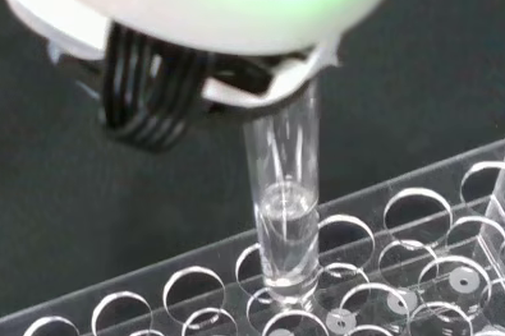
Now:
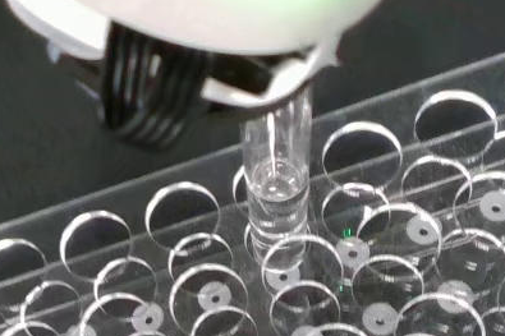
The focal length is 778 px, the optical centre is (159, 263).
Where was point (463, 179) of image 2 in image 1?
[431, 258]
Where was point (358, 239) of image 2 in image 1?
[345, 311]
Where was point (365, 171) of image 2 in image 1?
[347, 253]
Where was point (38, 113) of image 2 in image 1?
[63, 202]
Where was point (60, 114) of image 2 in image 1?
[83, 203]
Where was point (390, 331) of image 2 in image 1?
out of view
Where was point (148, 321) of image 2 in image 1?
out of view
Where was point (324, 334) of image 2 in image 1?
out of view
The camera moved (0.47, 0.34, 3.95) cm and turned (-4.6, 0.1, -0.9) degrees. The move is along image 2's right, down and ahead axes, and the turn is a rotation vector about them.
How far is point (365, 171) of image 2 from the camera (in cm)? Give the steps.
Same point in image 1: (347, 253)
Lens distortion: small
Without the rotation = (347, 253) rotated by (4.6, -0.1, 0.9) degrees = (347, 193)
Parallax in y = 193 - 171 = 22 px
Pixels from centre = 193 - 263 = -70 px
Depth = (focal length * move down - pixels from centre * move ahead) / parallax = (778 * 0.34 - (-70) * 3.95) / 22 = (264.52 - (-276.5)) / 22 = 541.02 / 22 = 24.6 cm
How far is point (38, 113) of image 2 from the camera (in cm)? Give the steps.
Same point in image 1: (63, 202)
Lens distortion: small
Without the rotation = (63, 202) rotated by (4.6, -0.1, 0.9) degrees = (62, 137)
Parallax in x = 62 - 38 = 24 px
Pixels from centre = 62 - 159 = -97 px
Depth = (focal length * move right - pixels from centre * move ahead) / parallax = (778 * 0.47 - (-97) * 3.95) / 24 = (365.66 - (-383.15)) / 24 = 748.81 / 24 = 31.2 cm
